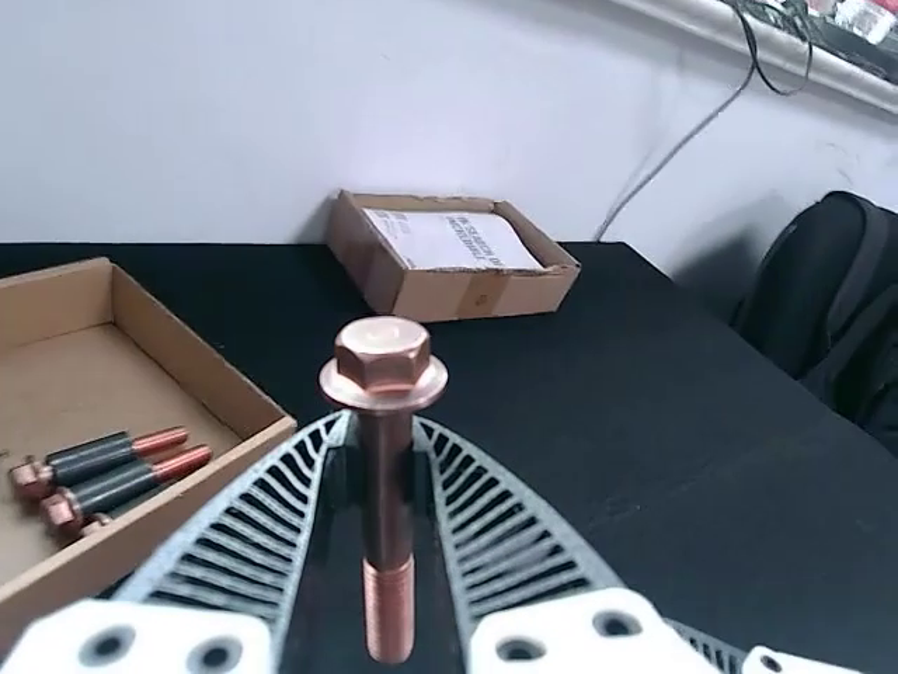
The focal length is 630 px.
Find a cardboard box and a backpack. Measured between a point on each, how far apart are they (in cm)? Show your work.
Cardboard box: at (425, 295), depth ≈ 53.5 cm
Backpack: at (818, 312), depth ≈ 96.9 cm
Offset across the image ≈ 58.1 cm
Depth offset = 96.9 − 53.5 = 43.4 cm
Total distance = √(offset across the image² + depth offset²) = √(58.1² + 43.4²) = 72.5 cm
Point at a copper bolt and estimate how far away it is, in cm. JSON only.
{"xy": [385, 375], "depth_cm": 10.9}
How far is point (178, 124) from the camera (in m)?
0.49
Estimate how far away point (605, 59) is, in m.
0.67
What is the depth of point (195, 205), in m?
0.54
